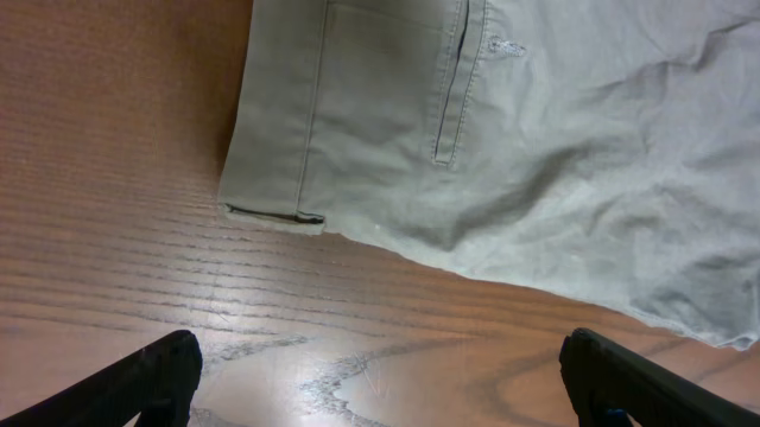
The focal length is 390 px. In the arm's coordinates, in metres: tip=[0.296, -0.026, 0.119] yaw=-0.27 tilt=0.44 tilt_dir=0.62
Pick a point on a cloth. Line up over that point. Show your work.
Cloth: pixel (513, 138)
Going straight down, the gripper lands at: (315, 246)
Gap right in the image ≈ 0.118 m
Gap up in the image ≈ 0.064 m
Image right, in the arm's axes = (cos(yaw), sin(yaw)) = (cos(-0.27), sin(-0.27)) = (0.964, -0.267)
Image up, in the arm's axes = (-sin(yaw), cos(yaw)) = (0.267, 0.964)
Move = gap right · image right + gap up · image up = 0.118 · (0.964, -0.267) + 0.064 · (0.267, 0.964) = (0.131, 0.030) m
Target = tip + move = (0.296, -0.026) + (0.131, 0.030) = (0.427, 0.004) m
Length of the move = √(0.131² + 0.030²) = 0.134 m
Lined up already (within 0.02 m)? 0.134 ≥ 0.02, so no
